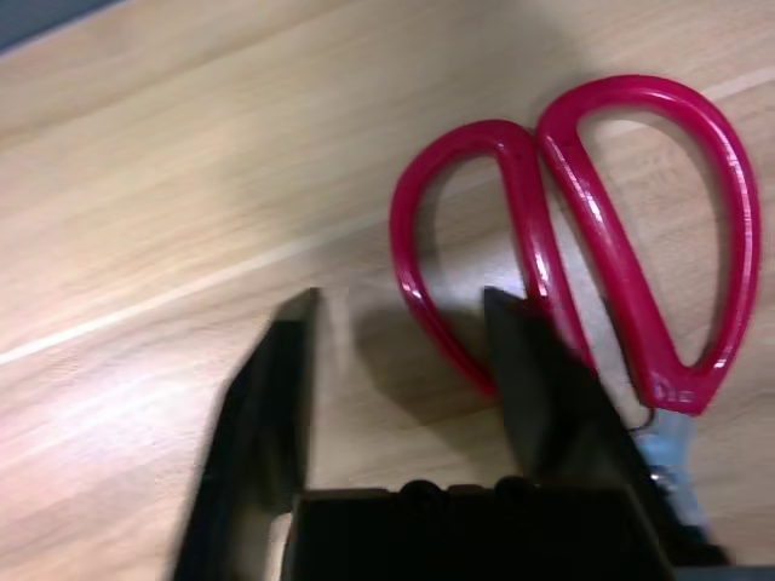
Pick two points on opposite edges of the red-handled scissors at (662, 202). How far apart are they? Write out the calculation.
Physical size ≈ 8.4 cm
Edge pixels: (612, 78), (730, 366)
Size in pixels = √((730 - 612)² + (366 - 78)²) = 311 px
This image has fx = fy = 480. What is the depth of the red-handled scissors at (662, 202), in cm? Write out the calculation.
Distance = focal length · physical size / size in pixels = 480 · 8.4 / 311 = 13.0 cm
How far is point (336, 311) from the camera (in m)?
0.15
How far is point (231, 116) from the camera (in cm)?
16.0
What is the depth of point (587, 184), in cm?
12.9
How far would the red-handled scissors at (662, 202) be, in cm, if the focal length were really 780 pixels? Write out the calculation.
Distance = focal length · physical size / size in pixels = 780 · 8.4 / 311 = 21.1 cm
